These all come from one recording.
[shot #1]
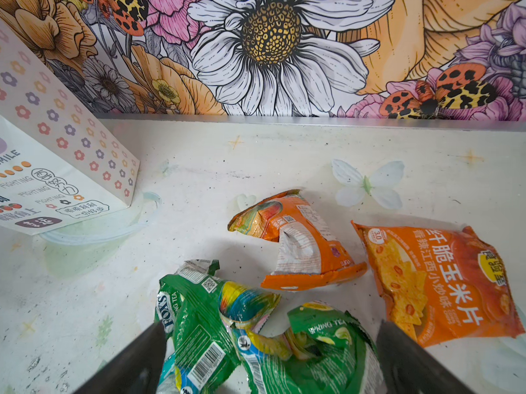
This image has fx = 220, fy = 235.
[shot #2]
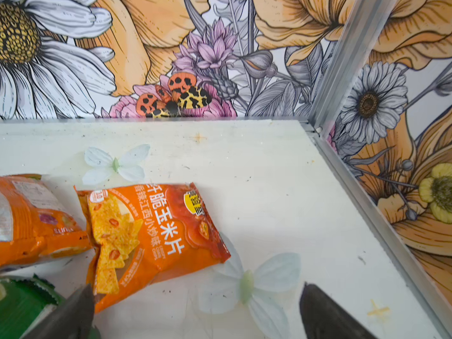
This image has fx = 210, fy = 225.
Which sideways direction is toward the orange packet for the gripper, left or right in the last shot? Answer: left
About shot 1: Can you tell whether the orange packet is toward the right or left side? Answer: right
